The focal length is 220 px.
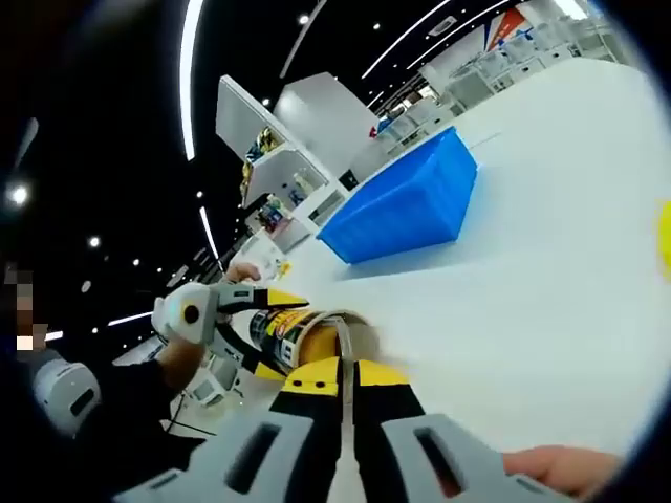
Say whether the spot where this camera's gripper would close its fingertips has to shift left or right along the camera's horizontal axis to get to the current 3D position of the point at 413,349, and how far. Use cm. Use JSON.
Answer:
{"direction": "right", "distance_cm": 3.7}

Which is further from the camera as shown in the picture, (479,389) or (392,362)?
(392,362)

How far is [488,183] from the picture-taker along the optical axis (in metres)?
0.22

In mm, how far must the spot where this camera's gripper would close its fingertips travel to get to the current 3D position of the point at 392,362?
40

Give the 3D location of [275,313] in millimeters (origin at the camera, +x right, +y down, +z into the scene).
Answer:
(-76, 65, 220)

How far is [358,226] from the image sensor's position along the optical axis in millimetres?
274

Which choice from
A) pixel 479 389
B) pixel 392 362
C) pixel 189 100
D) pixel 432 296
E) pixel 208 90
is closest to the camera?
pixel 479 389

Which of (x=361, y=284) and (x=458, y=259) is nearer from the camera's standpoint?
(x=458, y=259)

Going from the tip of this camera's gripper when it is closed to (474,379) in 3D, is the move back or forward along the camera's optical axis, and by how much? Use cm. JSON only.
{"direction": "back", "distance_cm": 3.8}

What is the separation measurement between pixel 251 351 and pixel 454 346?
0.23 meters

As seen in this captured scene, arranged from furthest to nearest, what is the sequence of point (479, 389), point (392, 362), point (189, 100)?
1. point (189, 100)
2. point (392, 362)
3. point (479, 389)

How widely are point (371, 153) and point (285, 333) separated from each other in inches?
119.03

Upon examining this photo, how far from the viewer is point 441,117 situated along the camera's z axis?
1.89 meters

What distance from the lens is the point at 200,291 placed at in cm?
22.5

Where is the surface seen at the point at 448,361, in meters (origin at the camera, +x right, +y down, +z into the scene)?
(0.062, 0.066, 0.113)

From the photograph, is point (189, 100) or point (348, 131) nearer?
point (189, 100)

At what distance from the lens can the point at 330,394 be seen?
6.9 cm

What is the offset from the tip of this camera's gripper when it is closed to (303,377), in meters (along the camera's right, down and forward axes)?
(-0.029, -0.003, -0.048)

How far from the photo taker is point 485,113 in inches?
18.60

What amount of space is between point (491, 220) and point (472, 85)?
87.53 inches

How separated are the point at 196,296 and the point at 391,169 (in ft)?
1.18

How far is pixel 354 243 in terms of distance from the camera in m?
0.31

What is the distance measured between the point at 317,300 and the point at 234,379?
1.46m

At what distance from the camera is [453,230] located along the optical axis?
0.20m

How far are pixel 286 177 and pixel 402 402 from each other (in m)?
1.56

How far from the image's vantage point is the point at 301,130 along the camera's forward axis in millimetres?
2901

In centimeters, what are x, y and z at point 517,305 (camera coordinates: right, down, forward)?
(10.2, 3.2, 10.0)
